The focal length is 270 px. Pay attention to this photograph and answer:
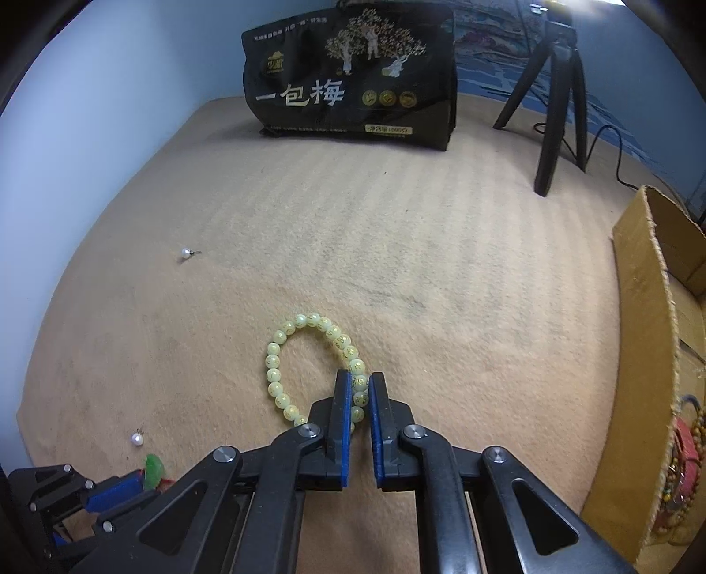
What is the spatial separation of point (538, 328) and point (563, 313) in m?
0.02

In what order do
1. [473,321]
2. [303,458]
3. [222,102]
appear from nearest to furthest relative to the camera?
[303,458] → [473,321] → [222,102]

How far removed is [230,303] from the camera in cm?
16.4

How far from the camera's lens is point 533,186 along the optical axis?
188 mm

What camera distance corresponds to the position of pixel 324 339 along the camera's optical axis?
0.14 m

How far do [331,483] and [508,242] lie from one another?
0.17 meters

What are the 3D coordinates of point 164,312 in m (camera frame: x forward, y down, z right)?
(0.170, 0.004, -0.144)

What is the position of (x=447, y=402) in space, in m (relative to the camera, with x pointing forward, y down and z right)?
(0.120, 0.046, 0.045)

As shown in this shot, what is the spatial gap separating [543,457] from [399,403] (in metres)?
0.09

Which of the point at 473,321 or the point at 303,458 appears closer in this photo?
the point at 303,458

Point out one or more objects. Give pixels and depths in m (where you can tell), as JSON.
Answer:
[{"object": "black printed bag", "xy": [349, 75], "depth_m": 0.191}, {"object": "pale yellow bead bracelet", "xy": [283, 349]}, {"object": "open cardboard box", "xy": [649, 353]}, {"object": "black tripod", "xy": [558, 97]}]

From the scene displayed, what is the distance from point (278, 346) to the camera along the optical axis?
0.466ft

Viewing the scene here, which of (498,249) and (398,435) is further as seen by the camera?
(498,249)

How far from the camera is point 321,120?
236mm

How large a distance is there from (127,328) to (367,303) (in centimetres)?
20.1

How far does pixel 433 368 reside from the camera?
0.13 metres

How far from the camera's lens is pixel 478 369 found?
0.412 ft

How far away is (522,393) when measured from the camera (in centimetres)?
11.5
